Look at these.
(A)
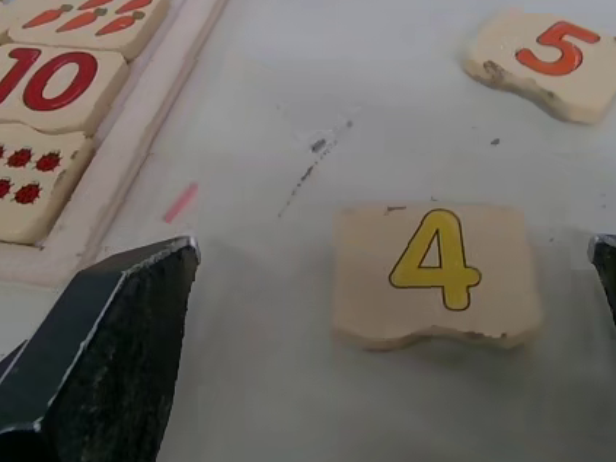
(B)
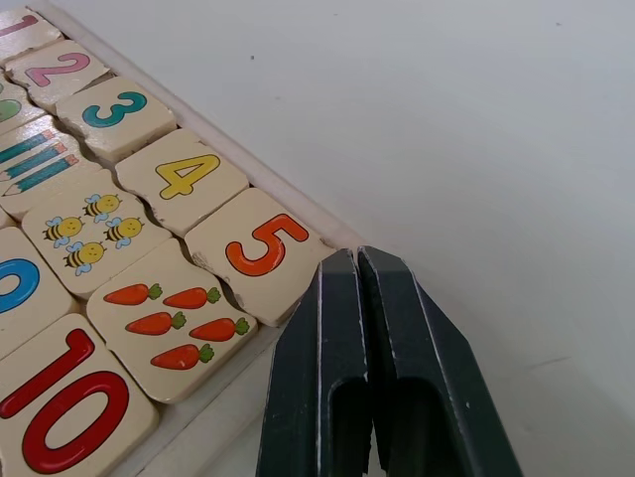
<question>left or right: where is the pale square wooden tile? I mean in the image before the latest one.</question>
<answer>Right</answer>
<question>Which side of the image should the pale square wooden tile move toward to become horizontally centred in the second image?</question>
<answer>Right</answer>
